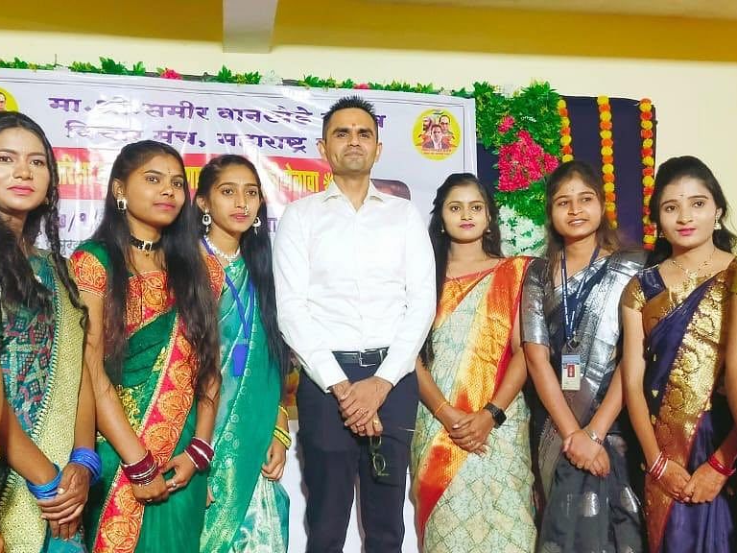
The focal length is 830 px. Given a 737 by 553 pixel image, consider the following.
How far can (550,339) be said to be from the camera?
3.25 m

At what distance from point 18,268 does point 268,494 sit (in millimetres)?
1241

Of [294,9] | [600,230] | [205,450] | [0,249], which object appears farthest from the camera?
[294,9]

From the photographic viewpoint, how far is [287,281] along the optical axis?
2989mm

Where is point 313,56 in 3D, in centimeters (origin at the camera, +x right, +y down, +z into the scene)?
(-31, -125, 472)

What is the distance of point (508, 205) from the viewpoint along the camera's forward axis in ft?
14.5

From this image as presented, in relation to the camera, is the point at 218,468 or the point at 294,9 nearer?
the point at 218,468

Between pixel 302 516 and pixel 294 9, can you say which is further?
pixel 294 9

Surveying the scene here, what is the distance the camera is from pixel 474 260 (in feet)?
11.2

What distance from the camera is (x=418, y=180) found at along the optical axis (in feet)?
14.3

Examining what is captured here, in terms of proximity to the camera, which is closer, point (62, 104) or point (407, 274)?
point (407, 274)

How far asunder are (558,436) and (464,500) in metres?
0.43

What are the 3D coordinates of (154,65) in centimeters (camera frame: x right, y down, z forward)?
(-117, -115, 453)

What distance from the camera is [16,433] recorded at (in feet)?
6.98

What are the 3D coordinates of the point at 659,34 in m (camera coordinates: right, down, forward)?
(1.82, -1.51, 5.20)

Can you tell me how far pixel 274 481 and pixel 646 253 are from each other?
169cm

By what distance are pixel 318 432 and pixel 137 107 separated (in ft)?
6.82

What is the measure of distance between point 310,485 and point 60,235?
1.92 metres

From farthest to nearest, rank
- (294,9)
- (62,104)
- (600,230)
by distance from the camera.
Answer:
(294,9) → (62,104) → (600,230)

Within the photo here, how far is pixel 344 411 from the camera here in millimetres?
2816

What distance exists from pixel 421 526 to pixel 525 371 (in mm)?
725

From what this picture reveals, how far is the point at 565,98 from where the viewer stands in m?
4.64

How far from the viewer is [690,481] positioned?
276 centimetres
